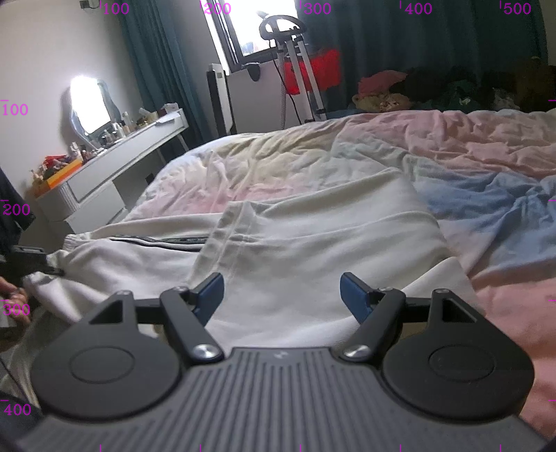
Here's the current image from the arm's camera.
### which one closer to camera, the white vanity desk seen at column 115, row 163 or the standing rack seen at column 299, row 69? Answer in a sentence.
Pretty sure it's the standing rack.

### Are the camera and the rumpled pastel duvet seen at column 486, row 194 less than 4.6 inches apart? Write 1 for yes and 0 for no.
0

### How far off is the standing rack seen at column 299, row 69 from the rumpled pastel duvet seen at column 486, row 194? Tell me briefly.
Estimated: 38.8 inches.

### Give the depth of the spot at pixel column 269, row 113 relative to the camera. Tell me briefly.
Maybe 68.4 inches.

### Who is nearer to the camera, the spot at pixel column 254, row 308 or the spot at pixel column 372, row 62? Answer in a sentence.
It's the spot at pixel column 254, row 308.

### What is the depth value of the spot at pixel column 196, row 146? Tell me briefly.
Around 75.2 inches.

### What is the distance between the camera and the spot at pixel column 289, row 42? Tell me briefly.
37.1 inches or so.

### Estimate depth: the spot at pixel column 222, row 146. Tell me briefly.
27.1 inches or so.

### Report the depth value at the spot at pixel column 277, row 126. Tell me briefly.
Depth: 69.4 inches.

